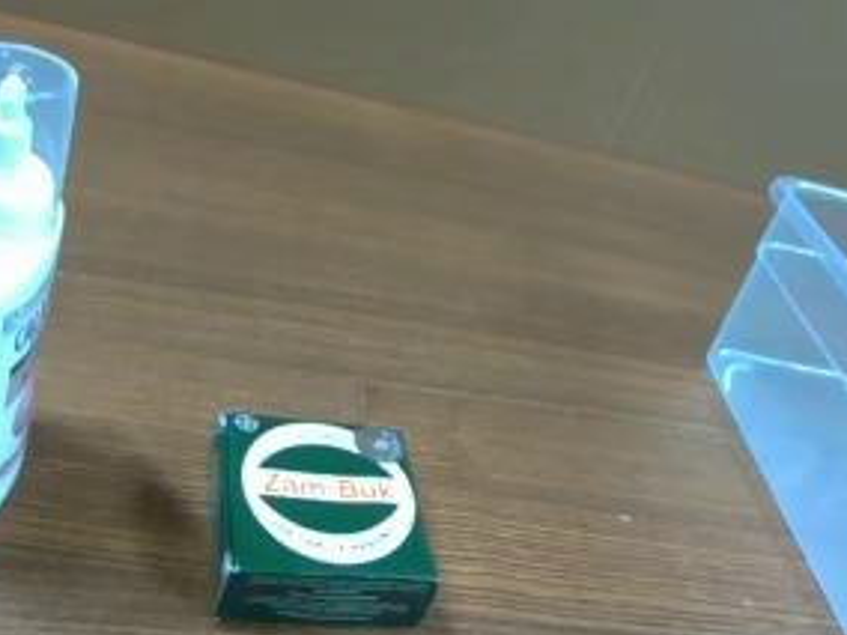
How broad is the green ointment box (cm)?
6.3 cm

